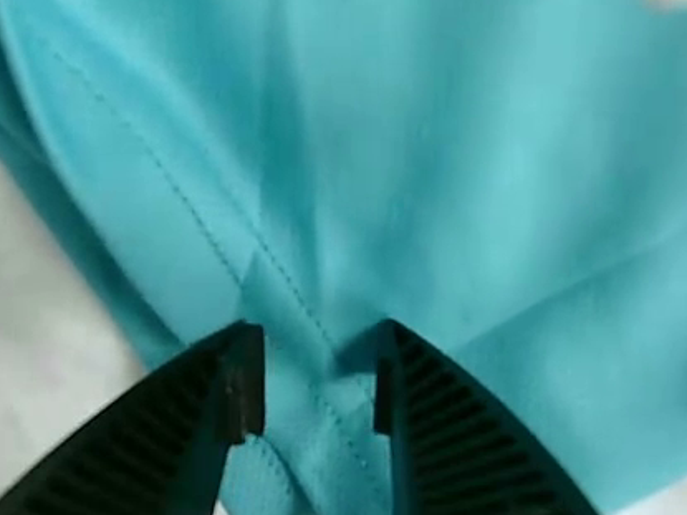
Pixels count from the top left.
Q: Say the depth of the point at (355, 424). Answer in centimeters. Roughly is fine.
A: around 14 cm
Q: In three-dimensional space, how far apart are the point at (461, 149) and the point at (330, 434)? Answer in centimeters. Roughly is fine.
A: around 6 cm
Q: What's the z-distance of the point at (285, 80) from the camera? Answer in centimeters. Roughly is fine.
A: around 12 cm
